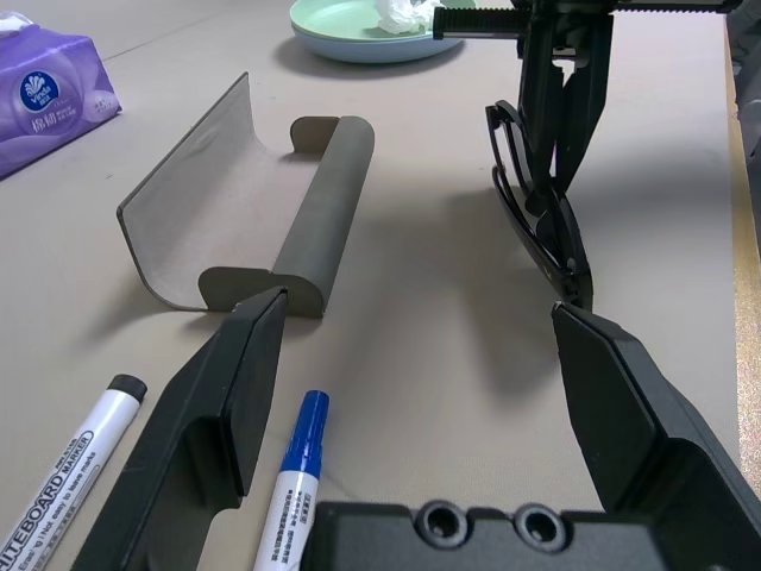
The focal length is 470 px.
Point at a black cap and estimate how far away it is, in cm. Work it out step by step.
Pixel: (125, 383)
Endpoints: (113, 378), (144, 393)
Span in pixels = sqrt((144 - 113)^2 + (393 - 378)^2) = 34 px
Physical span: about 1.3 cm
Depth = focal length * physical span / span in pixels = 470 * 1.3 / 34 = 18.0 cm
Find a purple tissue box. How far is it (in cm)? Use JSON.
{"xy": [56, 92], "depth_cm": 34.2}
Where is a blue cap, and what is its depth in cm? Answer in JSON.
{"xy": [302, 457], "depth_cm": 15.9}
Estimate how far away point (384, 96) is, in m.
0.398
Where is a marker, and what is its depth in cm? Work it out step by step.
Pixel: (32, 540)
Endpoints: (54, 465), (89, 488)
Span in pixels = sqrt((89 - 54)^2 + (488 - 465)^2) = 42 px
Physical span: about 1.4 cm
Depth = focal length * physical span / span in pixels = 470 * 1.4 / 42 = 15.7 cm
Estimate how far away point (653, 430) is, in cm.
7.8
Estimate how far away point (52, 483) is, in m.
0.154
